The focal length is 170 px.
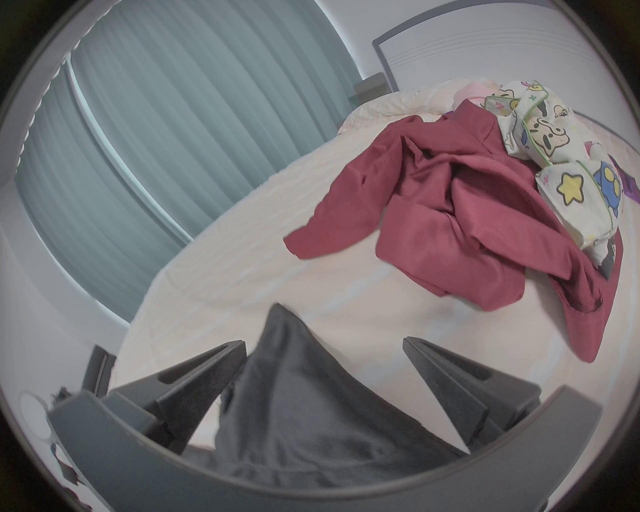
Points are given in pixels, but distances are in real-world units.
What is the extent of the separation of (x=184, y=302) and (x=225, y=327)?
248 mm

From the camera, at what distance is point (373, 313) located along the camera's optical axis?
5.42 inches

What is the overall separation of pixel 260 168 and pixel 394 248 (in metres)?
1.240

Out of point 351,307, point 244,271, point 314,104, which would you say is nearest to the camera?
point 351,307

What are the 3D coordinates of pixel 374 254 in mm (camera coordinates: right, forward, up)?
(59, 180, 2)

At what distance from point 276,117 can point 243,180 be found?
1.631 ft

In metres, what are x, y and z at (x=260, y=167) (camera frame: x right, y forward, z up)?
(-0.413, 1.105, 0.624)

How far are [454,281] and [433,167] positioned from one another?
9.1cm

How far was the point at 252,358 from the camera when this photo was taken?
0.141 m

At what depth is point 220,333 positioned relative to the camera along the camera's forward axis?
8.42 inches

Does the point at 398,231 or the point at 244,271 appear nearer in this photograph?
the point at 398,231

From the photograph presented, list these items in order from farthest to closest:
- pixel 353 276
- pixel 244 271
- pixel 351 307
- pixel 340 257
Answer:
pixel 244 271 → pixel 340 257 → pixel 353 276 → pixel 351 307

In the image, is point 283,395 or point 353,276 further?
point 353,276

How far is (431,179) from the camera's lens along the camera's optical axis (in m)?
0.117

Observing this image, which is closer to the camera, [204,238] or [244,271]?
[244,271]

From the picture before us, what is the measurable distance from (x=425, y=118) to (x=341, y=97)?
104.2 centimetres

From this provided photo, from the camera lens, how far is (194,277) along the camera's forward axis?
17.04 inches

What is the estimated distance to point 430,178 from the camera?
117 millimetres

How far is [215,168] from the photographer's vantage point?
3.283ft

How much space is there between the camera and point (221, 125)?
86.1 centimetres

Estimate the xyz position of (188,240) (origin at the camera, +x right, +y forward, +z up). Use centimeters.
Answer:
(-104.1, 117.0, 12.2)

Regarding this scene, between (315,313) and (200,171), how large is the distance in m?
1.311

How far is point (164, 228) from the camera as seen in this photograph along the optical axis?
1.053m
